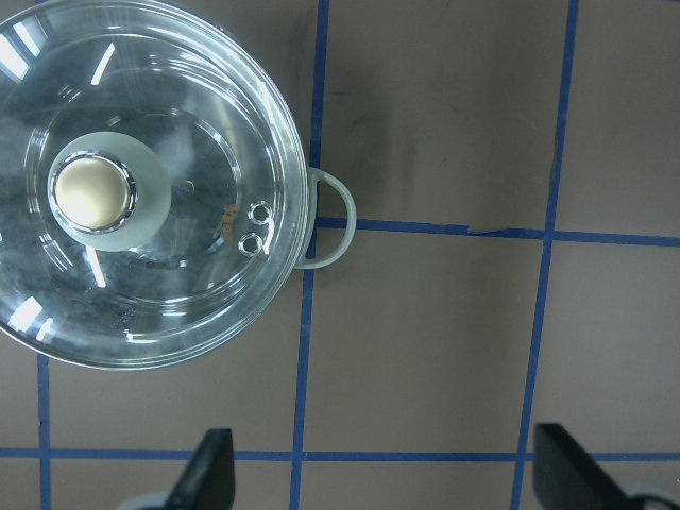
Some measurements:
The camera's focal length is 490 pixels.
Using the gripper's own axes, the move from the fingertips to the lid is 12.1 cm to the left, 9.6 cm up and 13.4 cm forward.
